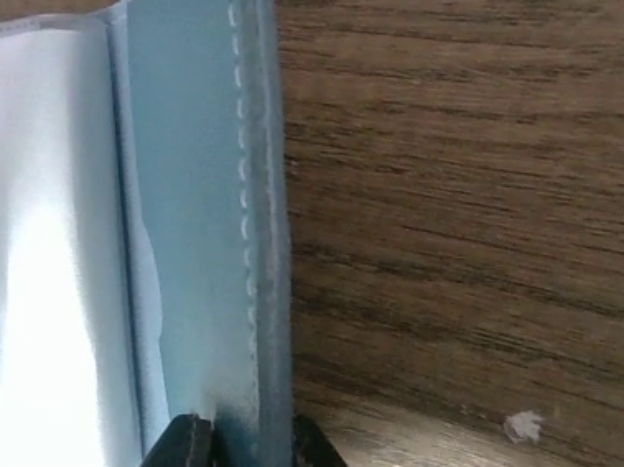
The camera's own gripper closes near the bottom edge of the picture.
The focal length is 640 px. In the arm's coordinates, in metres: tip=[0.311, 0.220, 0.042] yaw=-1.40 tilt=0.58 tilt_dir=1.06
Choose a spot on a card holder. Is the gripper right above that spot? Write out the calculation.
Card holder: at (188, 86)
Going straight down, the gripper lands at: (241, 453)
Gap right in the picture: about -0.007 m
Gap up in the picture: about 0.054 m
Picture right, in the arm's axes = (cos(yaw), sin(yaw)) = (cos(-1.40), sin(-1.40)) = (0.170, -0.985)
Picture up, in the arm's axes = (-sin(yaw), cos(yaw)) = (0.985, 0.170)
Move = gap right * picture right + gap up * picture up = -0.007 * (0.170, -0.985) + 0.054 * (0.985, 0.170) = (0.052, 0.016) m
Target = tip + move = (0.311, 0.220) + (0.052, 0.016) = (0.363, 0.236) m
Distance to move = sqrt(0.052^2 + 0.016^2) = 0.054 m
Lined up (within 0.02 m)? 0.054 >= 0.02, so no
